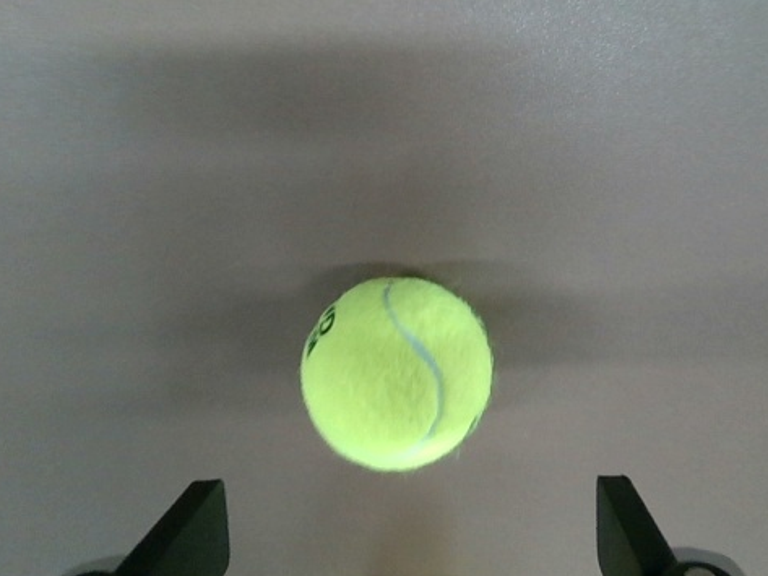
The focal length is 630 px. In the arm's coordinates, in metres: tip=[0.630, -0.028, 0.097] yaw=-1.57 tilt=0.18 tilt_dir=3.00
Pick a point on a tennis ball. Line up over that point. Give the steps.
Tennis ball: at (396, 359)
Where the gripper would land: (421, 414)
Error right in the picture ~ -0.008 m
Error up in the picture ~ 0.017 m
Picture right, in the arm's axes = (cos(yaw), sin(yaw)) = (cos(-1.57), sin(-1.57)) = (0.001, -1.000)
Picture up, in the arm's axes = (-sin(yaw), cos(yaw)) = (1.000, 0.001)
Move = error right * picture right + error up * picture up = -0.008 * (0.001, -1.000) + 0.017 * (1.000, 0.001) = (0.017, 0.008) m
New position = tip + move = (0.630, -0.028) + (0.017, 0.008) = (0.647, -0.020) m
Length of the move = sqrt(0.017**2 + 0.008**2) = 0.019 m
Lined up before moving (within 0.02 m)? 0.019 < 0.02, so yes
